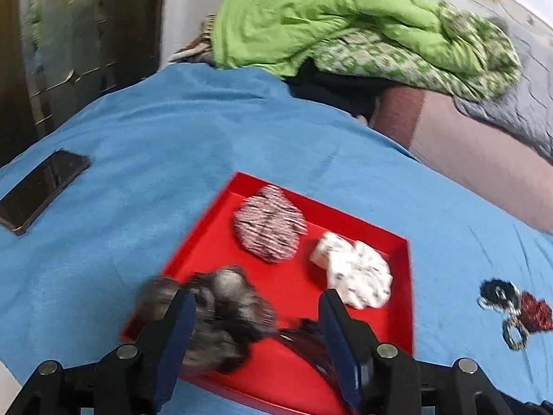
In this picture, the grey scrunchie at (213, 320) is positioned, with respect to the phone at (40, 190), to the right.
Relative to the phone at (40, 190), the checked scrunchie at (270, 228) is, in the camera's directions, 29.8 cm right, 4.8 cm down and 0.4 cm back.
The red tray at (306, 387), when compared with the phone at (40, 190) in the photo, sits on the right.
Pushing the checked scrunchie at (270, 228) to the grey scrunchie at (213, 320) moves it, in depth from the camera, closer
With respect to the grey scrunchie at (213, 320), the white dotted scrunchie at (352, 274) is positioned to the right in the frame.
